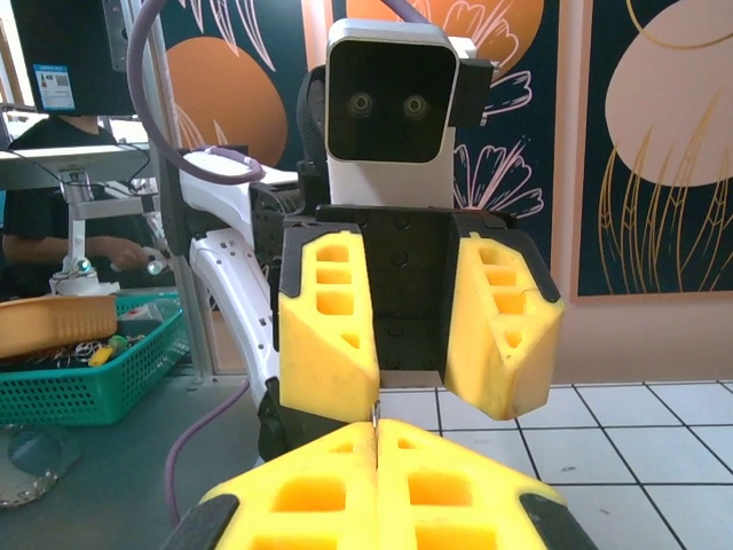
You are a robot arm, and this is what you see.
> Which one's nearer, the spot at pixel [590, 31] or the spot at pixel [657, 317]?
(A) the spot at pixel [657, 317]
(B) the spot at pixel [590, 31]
B
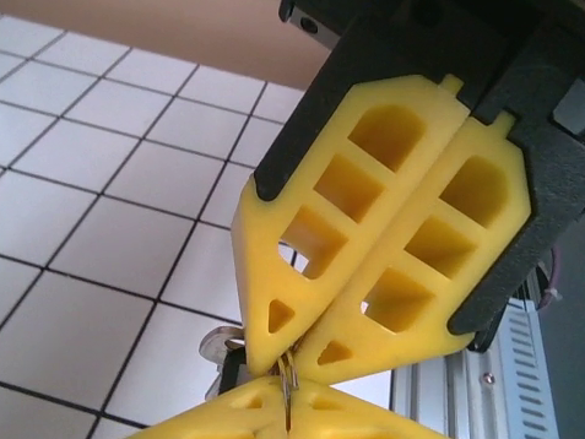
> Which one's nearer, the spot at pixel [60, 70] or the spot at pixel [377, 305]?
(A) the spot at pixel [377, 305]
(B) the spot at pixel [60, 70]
A
